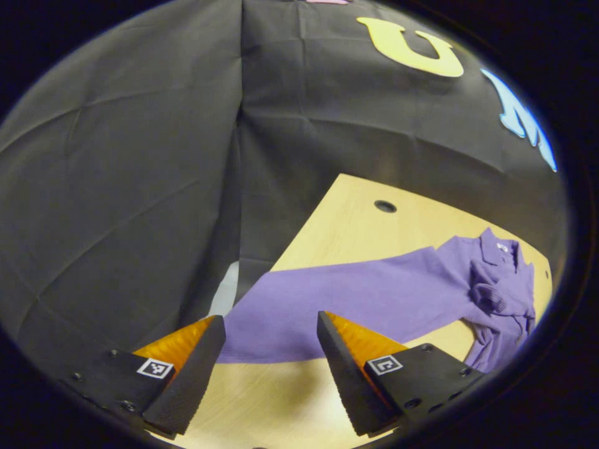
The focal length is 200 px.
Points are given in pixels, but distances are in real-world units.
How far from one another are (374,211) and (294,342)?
340mm

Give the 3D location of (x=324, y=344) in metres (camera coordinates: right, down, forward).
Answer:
(0.022, 0.098, 0.121)

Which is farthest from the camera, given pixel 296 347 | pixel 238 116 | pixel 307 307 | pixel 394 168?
pixel 238 116

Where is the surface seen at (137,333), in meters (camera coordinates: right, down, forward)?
(-0.493, 0.400, 0.378)

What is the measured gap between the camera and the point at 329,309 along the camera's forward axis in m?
0.22

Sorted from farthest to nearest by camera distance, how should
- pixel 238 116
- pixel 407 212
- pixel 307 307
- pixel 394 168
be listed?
pixel 238 116
pixel 394 168
pixel 407 212
pixel 307 307

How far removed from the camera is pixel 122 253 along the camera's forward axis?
35.9 centimetres

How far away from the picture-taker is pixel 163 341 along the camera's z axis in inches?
3.19

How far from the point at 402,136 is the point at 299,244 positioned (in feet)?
1.56

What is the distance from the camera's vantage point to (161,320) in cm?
48.4

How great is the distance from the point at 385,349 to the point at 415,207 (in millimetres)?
459

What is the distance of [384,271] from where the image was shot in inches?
10.65

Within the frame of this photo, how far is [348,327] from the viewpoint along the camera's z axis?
0.12 meters

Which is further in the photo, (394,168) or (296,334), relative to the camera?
(394,168)

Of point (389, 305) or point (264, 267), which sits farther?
point (264, 267)

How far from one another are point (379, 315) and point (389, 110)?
595mm

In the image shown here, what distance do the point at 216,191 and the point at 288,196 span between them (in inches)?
11.29

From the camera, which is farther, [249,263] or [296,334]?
[249,263]

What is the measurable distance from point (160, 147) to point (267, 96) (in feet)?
1.48

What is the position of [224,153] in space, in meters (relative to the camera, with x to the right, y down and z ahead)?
(-0.275, -0.309, 0.673)

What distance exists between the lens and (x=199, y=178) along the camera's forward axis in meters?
0.59

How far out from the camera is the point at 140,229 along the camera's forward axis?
408mm

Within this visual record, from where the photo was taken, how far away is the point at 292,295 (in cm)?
22.7
